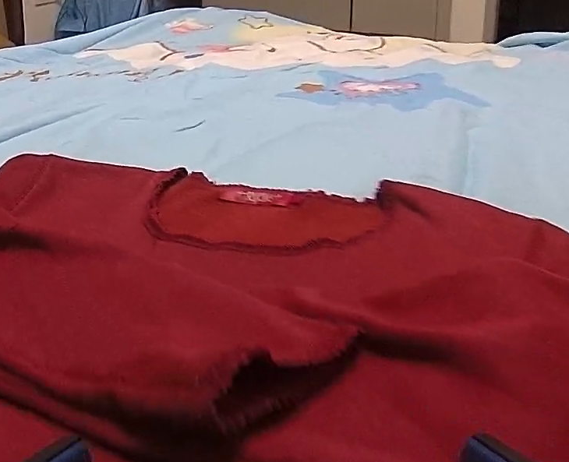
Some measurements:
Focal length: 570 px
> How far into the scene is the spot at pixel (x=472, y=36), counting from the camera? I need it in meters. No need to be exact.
Estimated at 2.62 m.
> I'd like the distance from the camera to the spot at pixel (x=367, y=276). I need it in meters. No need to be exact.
Estimated at 0.27 m.
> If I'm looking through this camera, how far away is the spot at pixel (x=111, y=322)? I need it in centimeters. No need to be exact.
It's roughly 23 cm from the lens.
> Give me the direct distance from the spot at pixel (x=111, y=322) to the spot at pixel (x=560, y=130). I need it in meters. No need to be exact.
The distance is about 0.52 m.
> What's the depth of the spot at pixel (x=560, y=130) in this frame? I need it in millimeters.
Roughly 566 mm from the viewpoint.
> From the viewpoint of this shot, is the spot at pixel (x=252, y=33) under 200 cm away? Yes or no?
Yes
